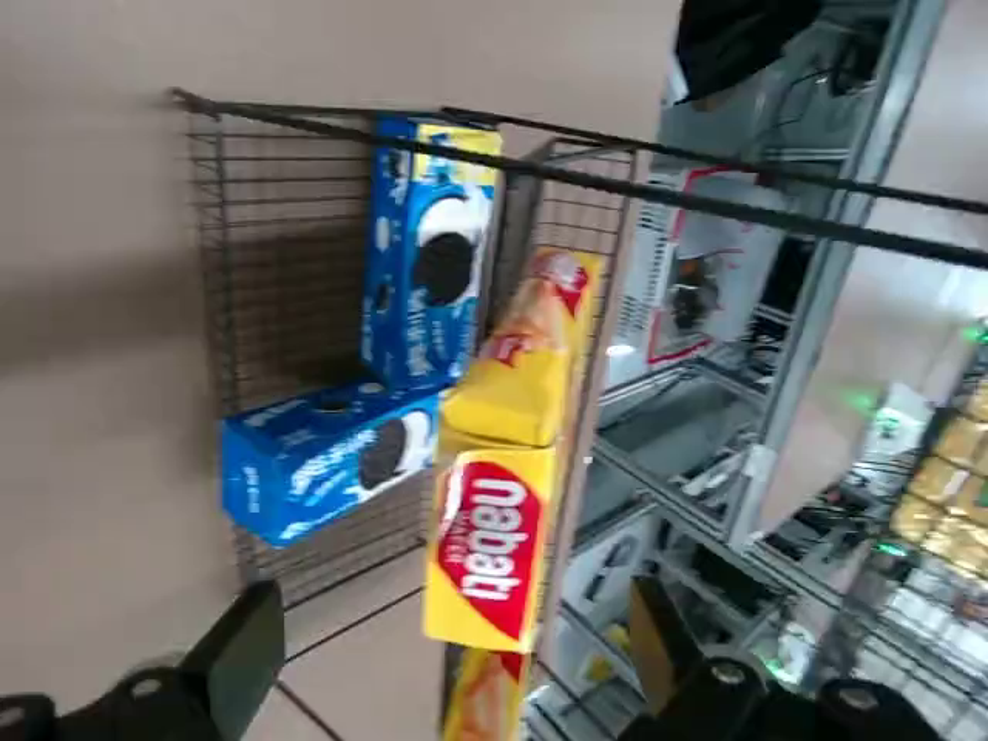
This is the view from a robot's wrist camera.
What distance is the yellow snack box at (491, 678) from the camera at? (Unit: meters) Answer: 0.336 m.
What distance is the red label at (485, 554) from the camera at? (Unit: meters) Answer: 0.179 m.
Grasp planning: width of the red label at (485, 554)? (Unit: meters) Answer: 0.029 m.
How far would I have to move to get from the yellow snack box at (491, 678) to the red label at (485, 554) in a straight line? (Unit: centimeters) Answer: 19.7 cm.
